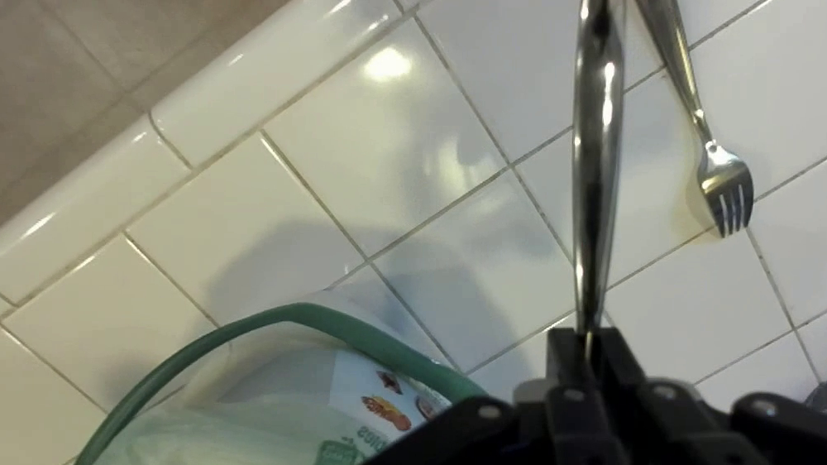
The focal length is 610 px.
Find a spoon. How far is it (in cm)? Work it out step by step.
Pixel: (596, 159)
Edges: (572, 163), (619, 165)
Size in the image = √((619 - 572)² + (165 - 163)²) = 47 px
Physical size ≈ 1.2 cm
Depth = focal length · physical size / size in the image = 610 · 1.2 / 47 = 15.6 cm
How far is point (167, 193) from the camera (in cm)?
37.5
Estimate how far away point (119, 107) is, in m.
1.269
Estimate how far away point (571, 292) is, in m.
0.429
